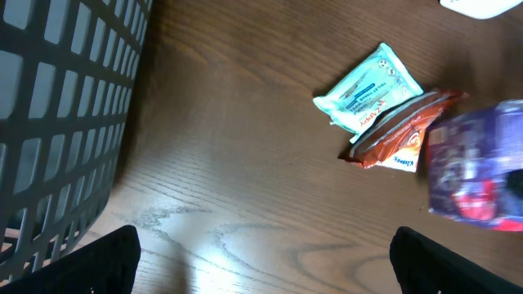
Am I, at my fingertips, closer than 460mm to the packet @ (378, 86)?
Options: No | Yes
Yes

